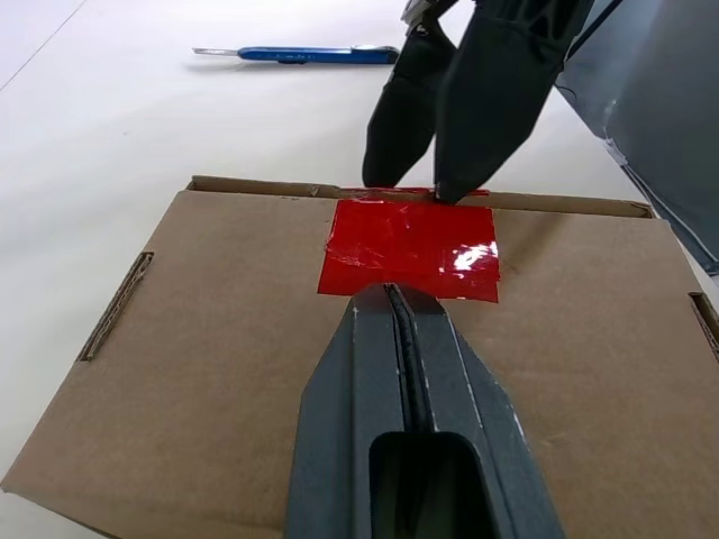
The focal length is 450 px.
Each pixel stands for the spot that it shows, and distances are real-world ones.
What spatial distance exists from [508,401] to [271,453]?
0.148 ft

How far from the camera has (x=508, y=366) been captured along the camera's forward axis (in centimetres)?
9.7

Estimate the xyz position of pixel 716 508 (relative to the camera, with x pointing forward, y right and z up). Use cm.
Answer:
(7.5, 6.2, -4.1)

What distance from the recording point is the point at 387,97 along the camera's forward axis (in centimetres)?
17.9

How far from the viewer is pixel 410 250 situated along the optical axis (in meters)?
0.122

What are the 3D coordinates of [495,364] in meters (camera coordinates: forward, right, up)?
(0.097, 0.030, -0.021)

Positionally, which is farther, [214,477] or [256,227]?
[256,227]

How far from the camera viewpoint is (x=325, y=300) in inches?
4.37

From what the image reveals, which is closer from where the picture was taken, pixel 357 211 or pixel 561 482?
pixel 561 482

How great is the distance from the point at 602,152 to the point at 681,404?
0.673 ft

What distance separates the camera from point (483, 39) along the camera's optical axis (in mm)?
107

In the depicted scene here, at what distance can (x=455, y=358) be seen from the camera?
0.068 metres

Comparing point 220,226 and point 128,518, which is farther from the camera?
point 220,226

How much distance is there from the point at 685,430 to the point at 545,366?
28 mm

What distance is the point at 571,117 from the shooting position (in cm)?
27.8

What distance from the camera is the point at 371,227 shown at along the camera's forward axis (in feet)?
0.418

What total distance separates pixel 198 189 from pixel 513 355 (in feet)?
0.358

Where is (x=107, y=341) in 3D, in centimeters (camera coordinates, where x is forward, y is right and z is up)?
(10.6, -6.0, -1.7)

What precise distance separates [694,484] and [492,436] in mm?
50

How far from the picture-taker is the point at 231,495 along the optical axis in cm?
7.8

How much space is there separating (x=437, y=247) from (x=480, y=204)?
0.071 ft
